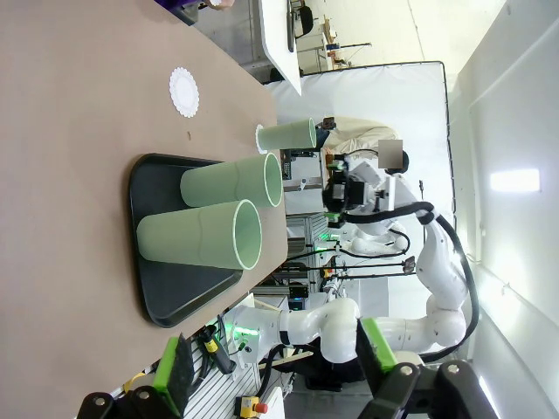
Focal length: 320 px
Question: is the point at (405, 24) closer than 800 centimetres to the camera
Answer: yep

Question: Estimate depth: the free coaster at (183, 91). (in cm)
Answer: 54.5 centimetres

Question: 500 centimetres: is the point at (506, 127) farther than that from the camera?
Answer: nope

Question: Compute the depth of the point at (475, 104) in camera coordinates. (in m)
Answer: 3.152 metres

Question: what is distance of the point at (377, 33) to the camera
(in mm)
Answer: 3398 millimetres

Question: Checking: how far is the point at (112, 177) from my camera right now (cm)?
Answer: 37.0 centimetres

